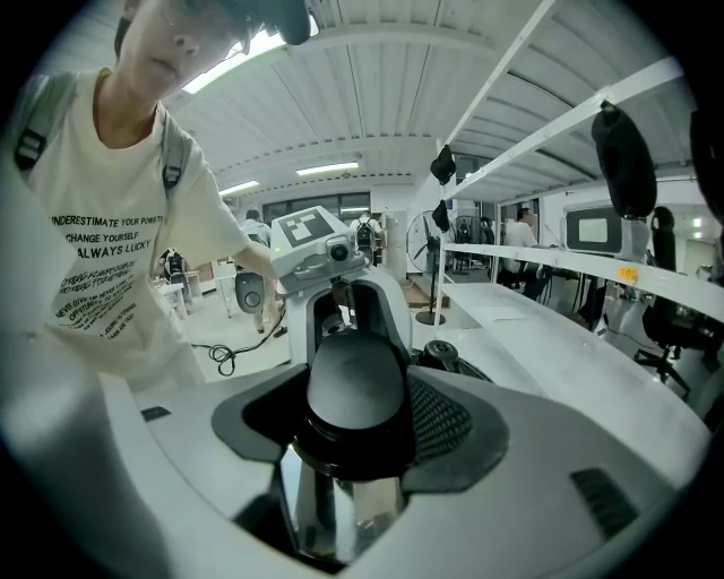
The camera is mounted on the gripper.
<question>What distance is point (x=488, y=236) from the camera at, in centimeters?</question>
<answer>192.5</answer>
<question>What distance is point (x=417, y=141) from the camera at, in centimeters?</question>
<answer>239.3</answer>
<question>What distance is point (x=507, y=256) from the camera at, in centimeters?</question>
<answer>62.0</answer>
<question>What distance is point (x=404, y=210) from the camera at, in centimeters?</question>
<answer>419.9</answer>
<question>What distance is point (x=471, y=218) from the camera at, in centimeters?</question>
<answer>418.8</answer>
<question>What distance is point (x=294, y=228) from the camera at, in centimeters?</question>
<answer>18.4</answer>
